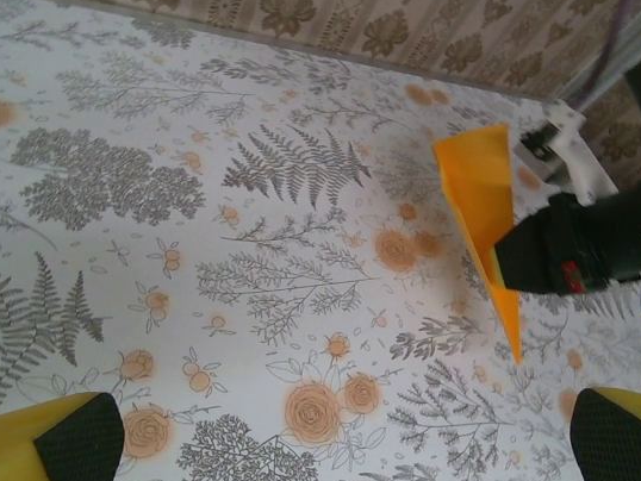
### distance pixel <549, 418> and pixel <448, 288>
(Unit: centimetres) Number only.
14.1

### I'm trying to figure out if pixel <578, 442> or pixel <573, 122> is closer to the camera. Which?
pixel <578, 442>

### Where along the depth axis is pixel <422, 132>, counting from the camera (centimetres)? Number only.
55.5

